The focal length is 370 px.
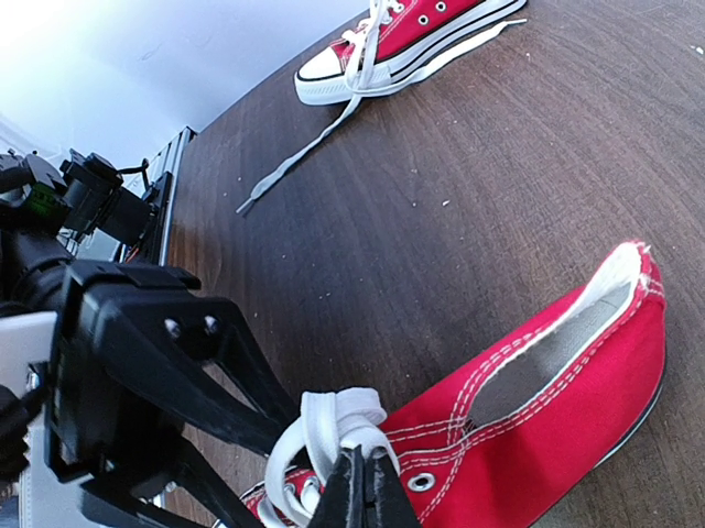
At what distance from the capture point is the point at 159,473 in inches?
4.90

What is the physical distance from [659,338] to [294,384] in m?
0.20

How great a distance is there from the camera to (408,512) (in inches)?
2.41

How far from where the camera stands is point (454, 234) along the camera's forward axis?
0.21 m

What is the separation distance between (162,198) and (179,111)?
195mm

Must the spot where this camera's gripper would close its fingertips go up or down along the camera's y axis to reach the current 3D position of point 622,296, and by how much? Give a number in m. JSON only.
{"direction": "up", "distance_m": 0.045}

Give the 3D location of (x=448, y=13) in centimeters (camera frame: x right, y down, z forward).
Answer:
(7.9, -21.5, 26.8)

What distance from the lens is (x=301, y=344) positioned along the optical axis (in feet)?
0.76

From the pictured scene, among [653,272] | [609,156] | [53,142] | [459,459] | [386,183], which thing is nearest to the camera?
[653,272]

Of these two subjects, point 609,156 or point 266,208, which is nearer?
point 609,156

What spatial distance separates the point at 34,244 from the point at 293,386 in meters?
0.17

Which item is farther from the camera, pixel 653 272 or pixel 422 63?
pixel 422 63

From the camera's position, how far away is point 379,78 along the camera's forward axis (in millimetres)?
290

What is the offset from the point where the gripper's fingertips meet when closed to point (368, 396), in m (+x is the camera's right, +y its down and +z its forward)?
(0.001, -0.017, 0.007)

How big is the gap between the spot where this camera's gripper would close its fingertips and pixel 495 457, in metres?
0.05

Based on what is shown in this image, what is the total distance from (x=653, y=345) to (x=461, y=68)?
262 millimetres

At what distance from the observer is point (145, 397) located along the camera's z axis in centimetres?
9.5

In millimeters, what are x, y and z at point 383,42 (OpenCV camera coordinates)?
(22, -186, 279)

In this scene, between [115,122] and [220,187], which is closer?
[220,187]

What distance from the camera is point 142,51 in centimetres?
44.2

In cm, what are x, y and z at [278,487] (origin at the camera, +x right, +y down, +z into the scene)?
(-2.3, 6.7, 9.5)

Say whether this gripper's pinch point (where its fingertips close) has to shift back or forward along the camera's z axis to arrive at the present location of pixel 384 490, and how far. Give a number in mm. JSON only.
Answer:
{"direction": "back", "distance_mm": 23}

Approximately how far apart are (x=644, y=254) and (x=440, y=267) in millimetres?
128

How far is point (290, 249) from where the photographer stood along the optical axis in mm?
279

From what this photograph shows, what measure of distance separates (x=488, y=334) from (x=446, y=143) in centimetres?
13.8

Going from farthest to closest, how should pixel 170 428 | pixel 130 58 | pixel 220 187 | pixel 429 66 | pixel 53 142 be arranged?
pixel 53 142, pixel 130 58, pixel 220 187, pixel 429 66, pixel 170 428

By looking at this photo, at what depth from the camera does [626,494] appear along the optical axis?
107 millimetres
